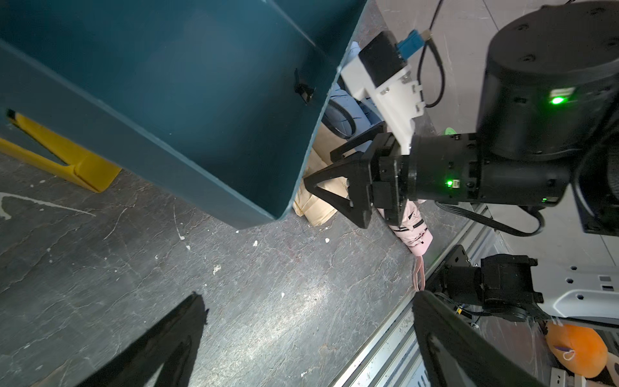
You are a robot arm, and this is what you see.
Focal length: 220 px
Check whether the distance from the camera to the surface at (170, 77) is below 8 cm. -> no
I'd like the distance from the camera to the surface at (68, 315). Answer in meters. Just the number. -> 0.189
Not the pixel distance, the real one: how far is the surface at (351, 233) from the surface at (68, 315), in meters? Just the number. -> 0.334
